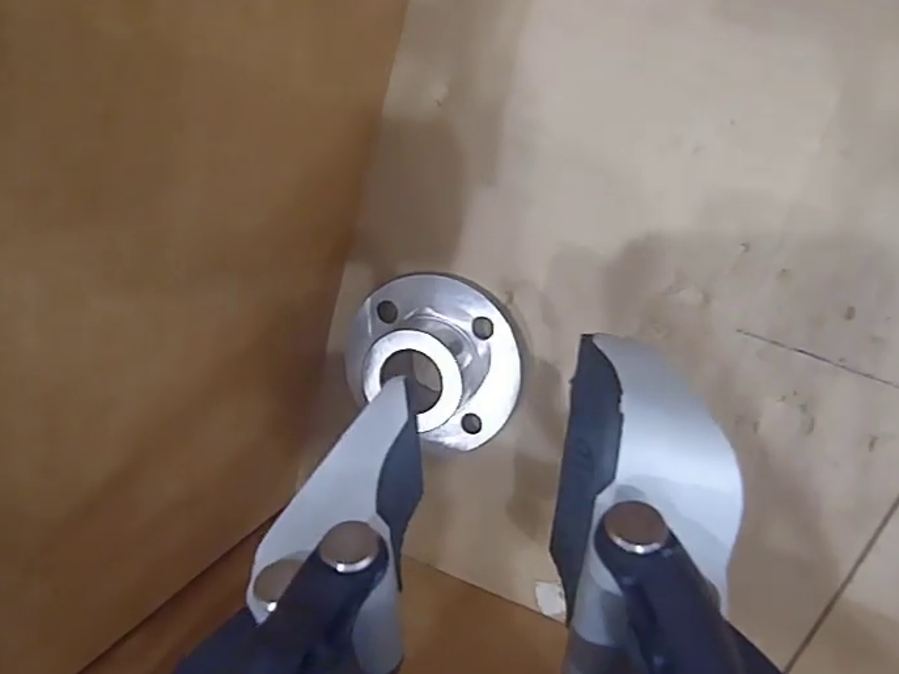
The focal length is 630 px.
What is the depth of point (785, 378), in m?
0.17
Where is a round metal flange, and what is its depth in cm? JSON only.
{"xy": [454, 343], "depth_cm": 17.8}
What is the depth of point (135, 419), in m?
0.13
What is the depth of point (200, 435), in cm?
15.3
